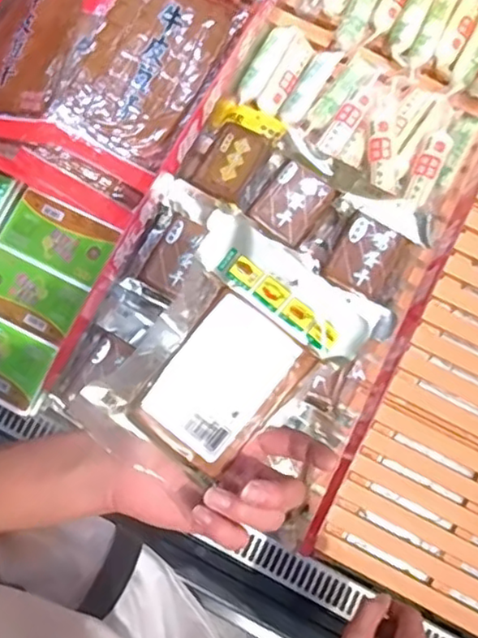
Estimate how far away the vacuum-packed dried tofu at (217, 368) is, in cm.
40.9
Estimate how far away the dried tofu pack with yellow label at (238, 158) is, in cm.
86.1
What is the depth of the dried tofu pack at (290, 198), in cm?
82.3
